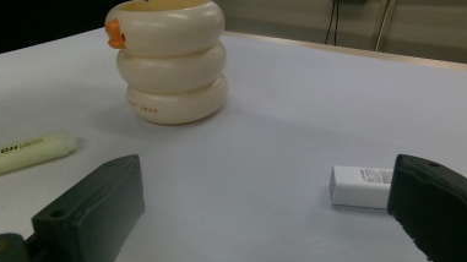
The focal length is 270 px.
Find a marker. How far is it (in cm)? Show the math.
Pixel: (22, 154)
Opposite edges: (24, 142), (30, 164)
Size in pixels = sqrt((30 - 24)**2 + (164 - 142)**2) = 23 px
Real size ~ 1.9 cm
Depth = focal length * real size / size in pixels = 270 * 1.9 / 23 = 22.3 cm
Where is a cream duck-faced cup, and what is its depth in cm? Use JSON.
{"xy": [164, 32], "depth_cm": 19.9}
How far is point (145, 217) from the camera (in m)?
0.169
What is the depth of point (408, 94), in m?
0.291
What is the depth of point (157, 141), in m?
0.234
